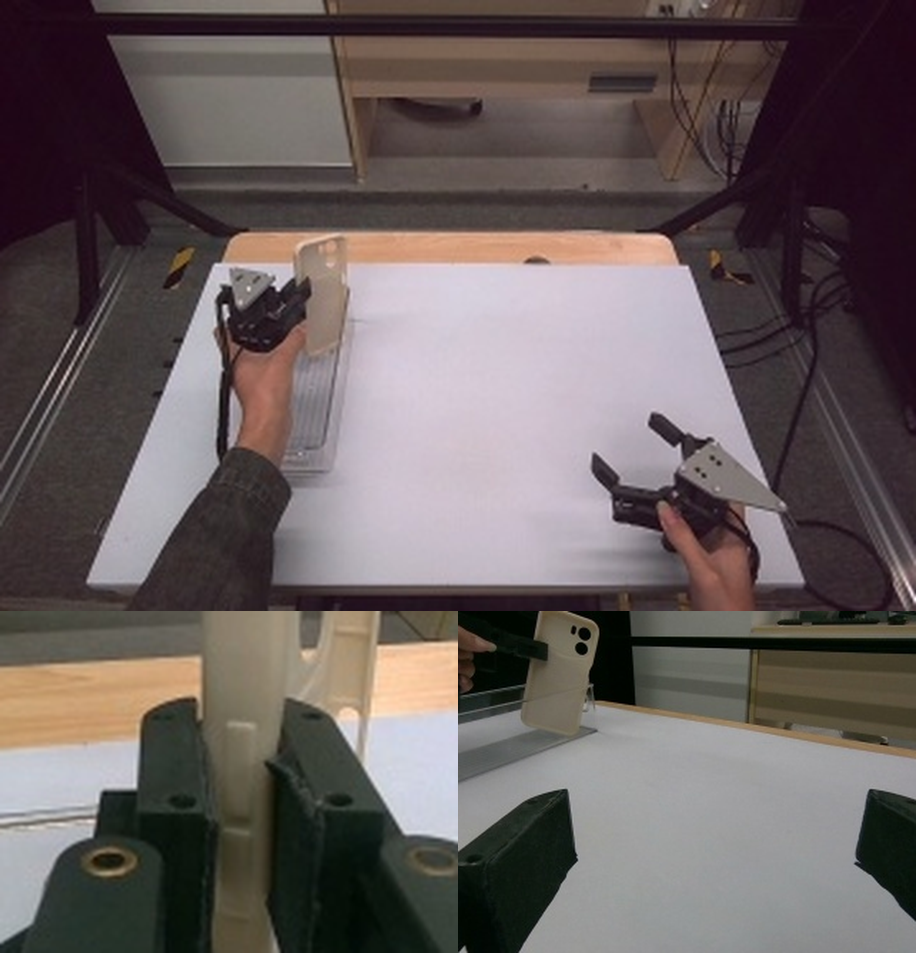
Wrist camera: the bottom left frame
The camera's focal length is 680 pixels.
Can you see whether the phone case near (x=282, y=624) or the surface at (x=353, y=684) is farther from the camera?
The surface at (x=353, y=684).
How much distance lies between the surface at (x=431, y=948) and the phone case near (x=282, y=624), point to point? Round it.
About 4 centimeters.
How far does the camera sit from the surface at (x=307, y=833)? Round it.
About 7 centimeters.
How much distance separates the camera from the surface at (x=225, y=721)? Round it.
About 8 centimeters.
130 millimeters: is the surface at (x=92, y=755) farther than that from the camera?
Yes.
